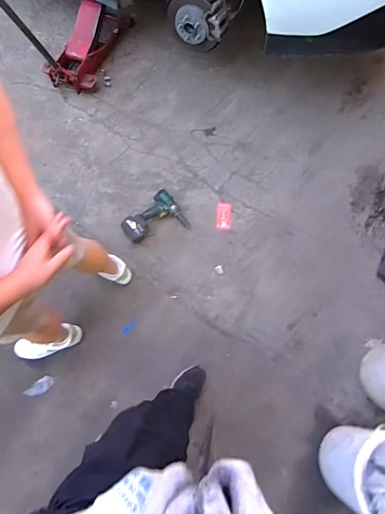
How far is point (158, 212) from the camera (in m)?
1.692
